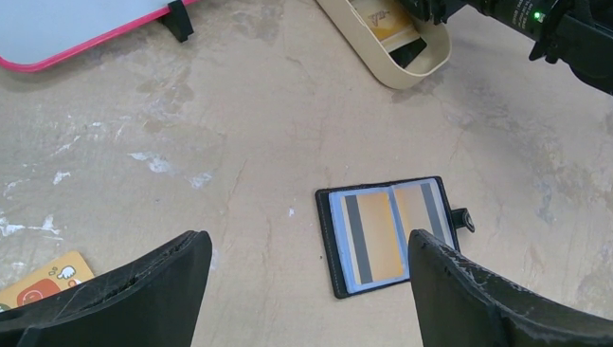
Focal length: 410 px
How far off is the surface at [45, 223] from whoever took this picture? 317 mm from the camera.
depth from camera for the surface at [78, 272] Depth: 306 mm.
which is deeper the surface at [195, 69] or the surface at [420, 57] I think the surface at [420, 57].
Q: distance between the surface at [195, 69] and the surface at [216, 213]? It comes to 139 mm.
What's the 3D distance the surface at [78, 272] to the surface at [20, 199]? My estimate is 72 mm.
